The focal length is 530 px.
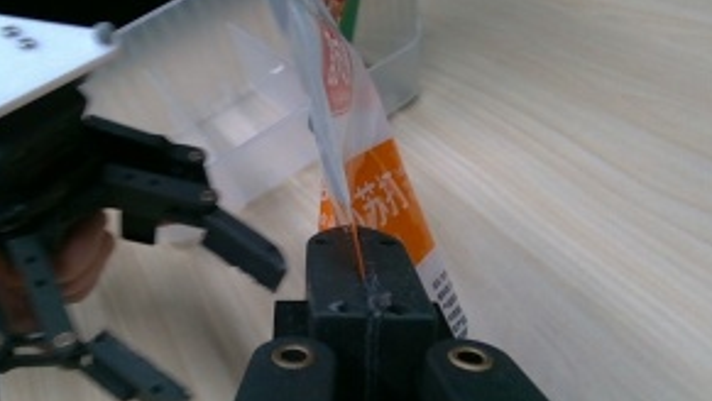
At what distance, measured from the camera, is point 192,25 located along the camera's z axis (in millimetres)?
403

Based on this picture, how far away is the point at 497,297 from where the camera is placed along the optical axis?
27.4 cm

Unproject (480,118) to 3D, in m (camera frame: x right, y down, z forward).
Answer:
(0.082, -0.055, 0.372)

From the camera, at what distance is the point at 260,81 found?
0.443 m

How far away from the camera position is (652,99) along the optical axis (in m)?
0.353

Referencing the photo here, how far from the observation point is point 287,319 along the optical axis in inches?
3.54

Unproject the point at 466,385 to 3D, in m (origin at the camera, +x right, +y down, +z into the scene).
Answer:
(0.013, 0.022, 0.065)

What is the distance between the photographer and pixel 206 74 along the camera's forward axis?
42.7 cm

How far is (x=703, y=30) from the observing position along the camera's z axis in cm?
39.1

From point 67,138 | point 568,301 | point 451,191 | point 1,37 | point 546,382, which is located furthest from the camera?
point 451,191

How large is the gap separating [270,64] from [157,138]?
218 millimetres

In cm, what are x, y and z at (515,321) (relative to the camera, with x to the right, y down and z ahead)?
(7.6, 5.9, 26.3)

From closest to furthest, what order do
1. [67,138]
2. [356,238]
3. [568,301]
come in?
[356,238] < [67,138] < [568,301]

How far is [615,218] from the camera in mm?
294

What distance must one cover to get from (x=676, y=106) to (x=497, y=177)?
115 millimetres

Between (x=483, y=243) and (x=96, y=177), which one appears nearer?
(x=96, y=177)

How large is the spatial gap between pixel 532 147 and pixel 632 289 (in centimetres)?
11.2

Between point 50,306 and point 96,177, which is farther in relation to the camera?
point 96,177

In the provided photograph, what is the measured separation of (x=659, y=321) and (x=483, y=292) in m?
0.076

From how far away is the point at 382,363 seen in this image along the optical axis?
0.076 m

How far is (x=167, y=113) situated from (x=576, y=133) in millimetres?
299

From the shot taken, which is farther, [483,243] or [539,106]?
[539,106]

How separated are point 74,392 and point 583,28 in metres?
0.427
